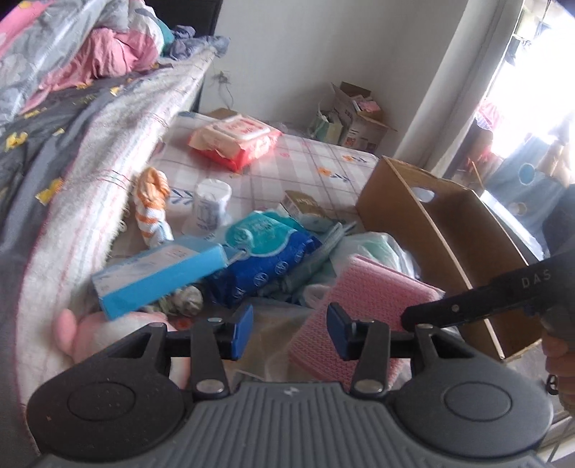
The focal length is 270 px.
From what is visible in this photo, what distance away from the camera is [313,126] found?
1.839 m

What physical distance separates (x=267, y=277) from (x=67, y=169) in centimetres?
34.4

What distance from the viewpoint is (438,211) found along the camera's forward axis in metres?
0.559

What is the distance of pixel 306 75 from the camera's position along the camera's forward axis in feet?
5.627

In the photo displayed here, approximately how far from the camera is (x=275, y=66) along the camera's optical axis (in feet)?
5.345

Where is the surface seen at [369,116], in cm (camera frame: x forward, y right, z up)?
(166.5, 56.0, 90.4)

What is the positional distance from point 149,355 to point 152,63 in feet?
3.666

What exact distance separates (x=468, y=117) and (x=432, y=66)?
1.350 ft

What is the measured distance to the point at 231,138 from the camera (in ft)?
1.483

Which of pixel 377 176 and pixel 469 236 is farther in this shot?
pixel 469 236

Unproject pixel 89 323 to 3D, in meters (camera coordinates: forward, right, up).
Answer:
(0.152, -0.149, -0.058)

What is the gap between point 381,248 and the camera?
0.912 ft

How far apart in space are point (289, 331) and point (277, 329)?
0.035ft

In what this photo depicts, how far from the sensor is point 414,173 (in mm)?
475

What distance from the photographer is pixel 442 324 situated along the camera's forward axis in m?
0.131

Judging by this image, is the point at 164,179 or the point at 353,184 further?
the point at 353,184

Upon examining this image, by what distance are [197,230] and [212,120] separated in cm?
39.4

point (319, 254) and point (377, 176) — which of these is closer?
point (319, 254)

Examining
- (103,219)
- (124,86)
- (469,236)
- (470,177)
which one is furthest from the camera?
(470,177)

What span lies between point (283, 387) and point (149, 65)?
3.747 ft

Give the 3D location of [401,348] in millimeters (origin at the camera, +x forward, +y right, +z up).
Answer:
(92, 43, -40)

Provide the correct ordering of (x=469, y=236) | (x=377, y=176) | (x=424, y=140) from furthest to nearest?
(x=424, y=140) > (x=469, y=236) > (x=377, y=176)

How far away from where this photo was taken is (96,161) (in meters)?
0.300
